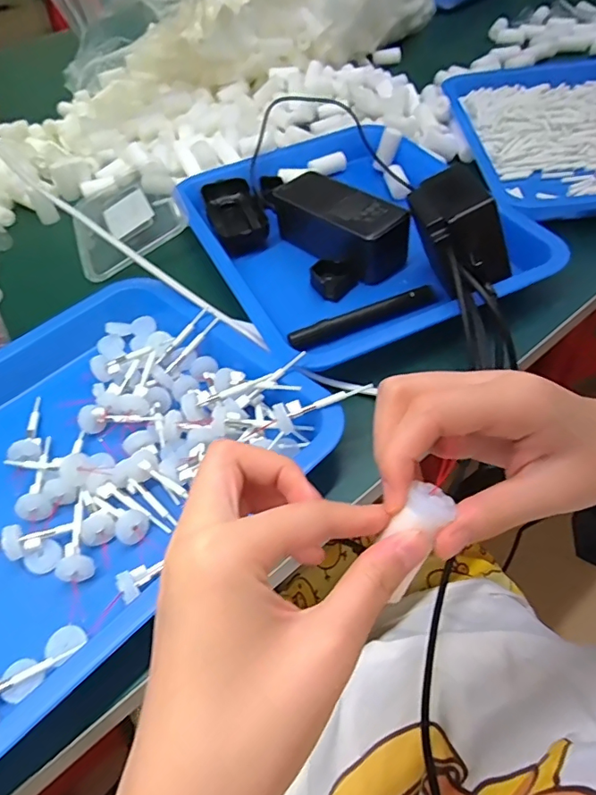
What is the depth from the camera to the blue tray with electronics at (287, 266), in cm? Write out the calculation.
Edges: (271, 350), (554, 233)
Real span across the view ≈ 28.4 cm
Apparent span = √((554 - 271)² + (350 - 233)²) = 306 px
Focal length ≈ 500 px
Distance from the camera = focal length · real span / apparent span = 500 · 28.4 / 306 = 46.4 cm
